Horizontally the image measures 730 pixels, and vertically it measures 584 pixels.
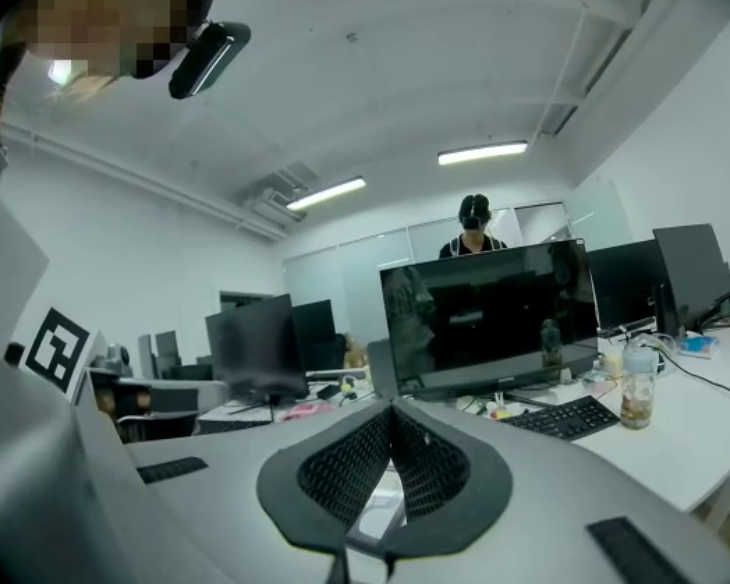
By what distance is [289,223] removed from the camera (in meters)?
3.90

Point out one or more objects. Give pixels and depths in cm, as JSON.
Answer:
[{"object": "monitor", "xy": [493, 312], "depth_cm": 48.9}]

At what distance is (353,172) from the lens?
351.3cm

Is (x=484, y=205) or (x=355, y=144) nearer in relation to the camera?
(x=484, y=205)

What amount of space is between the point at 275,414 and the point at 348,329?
2.71 metres

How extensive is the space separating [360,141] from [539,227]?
3106mm

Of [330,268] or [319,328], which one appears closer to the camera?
[319,328]

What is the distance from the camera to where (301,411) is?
2.256 ft

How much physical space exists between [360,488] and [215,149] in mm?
3684

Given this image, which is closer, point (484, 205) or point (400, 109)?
point (484, 205)

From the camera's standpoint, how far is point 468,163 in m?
2.94

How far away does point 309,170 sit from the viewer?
3.29m

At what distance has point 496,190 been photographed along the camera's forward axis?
9.181ft

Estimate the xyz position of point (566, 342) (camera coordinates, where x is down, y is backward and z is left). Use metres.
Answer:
(0.137, -0.417, -0.548)

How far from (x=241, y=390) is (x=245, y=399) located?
0.14 meters

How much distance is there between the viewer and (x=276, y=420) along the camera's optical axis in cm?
70.2

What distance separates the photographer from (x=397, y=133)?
269.1 cm

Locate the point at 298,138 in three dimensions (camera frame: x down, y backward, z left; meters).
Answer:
(-2.143, -2.576, 0.974)
